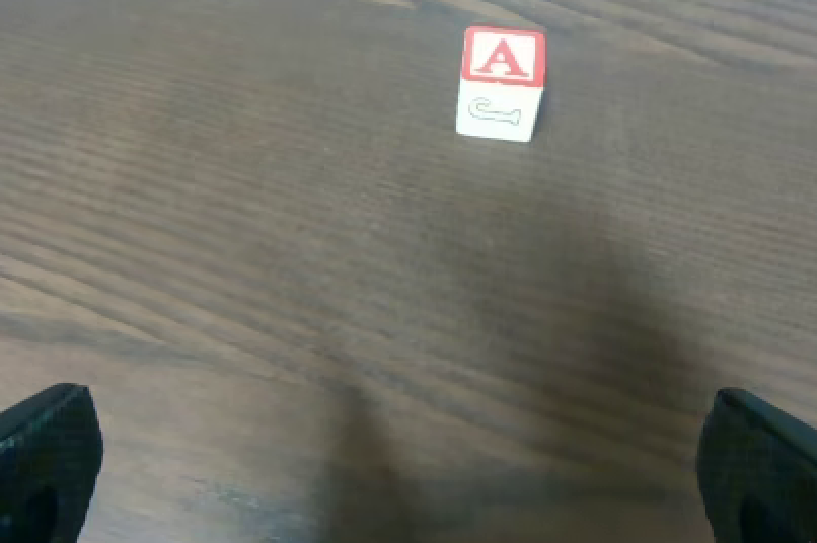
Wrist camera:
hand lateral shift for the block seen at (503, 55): 4.1 centimeters to the right
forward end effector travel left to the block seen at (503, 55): 16.9 centimeters
